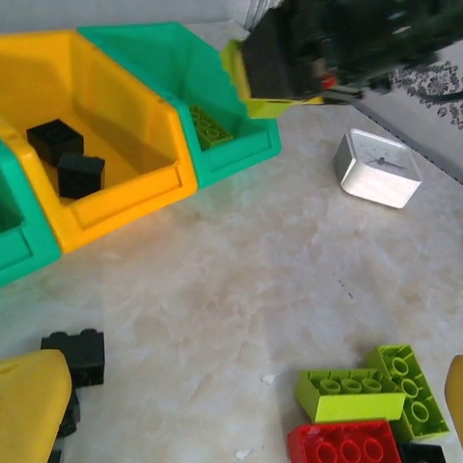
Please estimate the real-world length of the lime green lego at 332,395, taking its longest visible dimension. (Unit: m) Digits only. 0.070
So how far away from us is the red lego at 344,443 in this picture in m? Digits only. 0.226
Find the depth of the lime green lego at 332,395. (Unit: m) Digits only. 0.231
